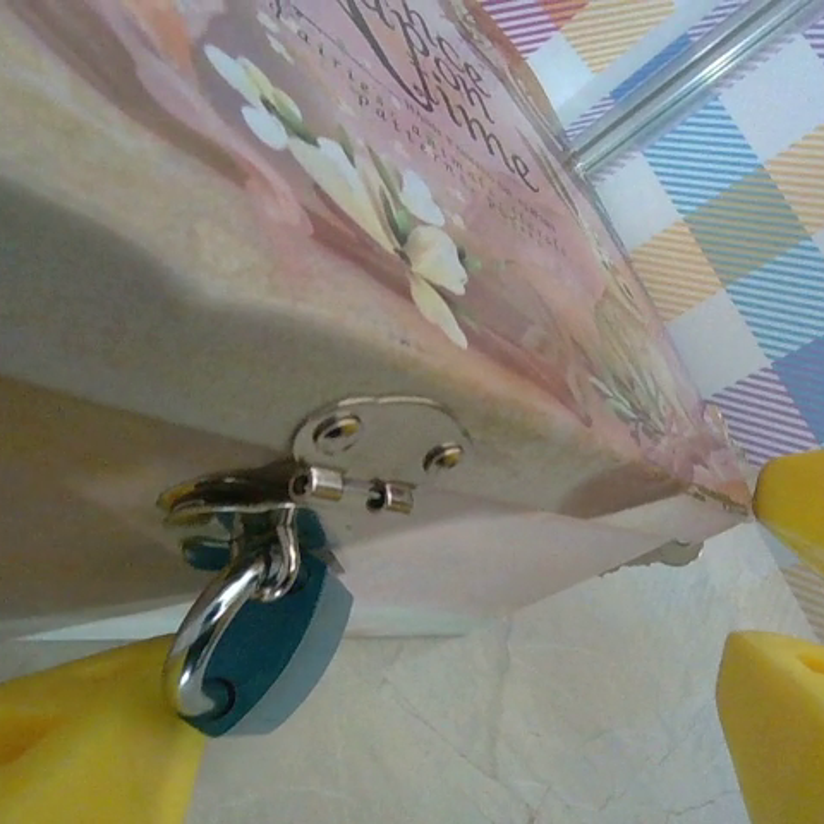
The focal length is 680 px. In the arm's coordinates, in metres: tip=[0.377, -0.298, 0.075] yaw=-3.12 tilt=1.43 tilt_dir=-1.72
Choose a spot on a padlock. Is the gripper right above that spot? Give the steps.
Padlock: at (272, 642)
Spot straight below the gripper: (219, 782)
Offset right in the image ~ -0.026 m, ignoring height (the point only appears right of the landing spot because of the viewpoint)
Offset up in the image ~ -0.005 m, ignoring height (the point only appears above the landing spot because of the viewpoint)
Image right, in the arm's axes = (cos(yaw), sin(yaw)) = (cos(-3.12), sin(-3.12)) = (-1.000, -0.022)
Image up, in the arm's axes = (-sin(yaw), cos(yaw)) = (0.022, -1.000)
Move = offset right * image right + offset up * image up = -0.026 * (-1.000, -0.022) + (-0.005) * (0.022, -1.000) = (0.026, 0.006) m
New position = tip + move = (0.377, -0.298) + (0.026, 0.006) = (0.403, -0.292) m
Length of the move = sqrt(0.026**2 + 0.006**2) = 0.027 m
Lined up (within 0.02 m)? 0.027 >= 0.02, so no
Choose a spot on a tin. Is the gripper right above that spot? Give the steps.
Tin: at (263, 260)
Spot straight below the gripper: (219, 782)
Offset right in the image ~ -0.058 m, ignoring height (the point only appears right of the landing spot because of the viewpoint)
Offset up in the image ~ -0.005 m, ignoring height (the point only appears above the landing spot because of the viewpoint)
Image right, in the arm's axes = (cos(yaw), sin(yaw)) = (cos(-3.12), sin(-3.12)) = (-1.000, -0.022)
Image up, in the arm's axes = (-sin(yaw), cos(yaw)) = (0.022, -1.000)
Move = offset right * image right + offset up * image up = -0.058 * (-1.000, -0.022) + (-0.005) * (0.022, -1.000) = (0.058, 0.006) m
New position = tip + move = (0.377, -0.298) + (0.058, 0.006) = (0.435, -0.292) m
Length of the move = sqrt(0.058**2 + 0.006**2) = 0.058 m
Lined up (within 0.02 m)? 0.058 >= 0.02, so no
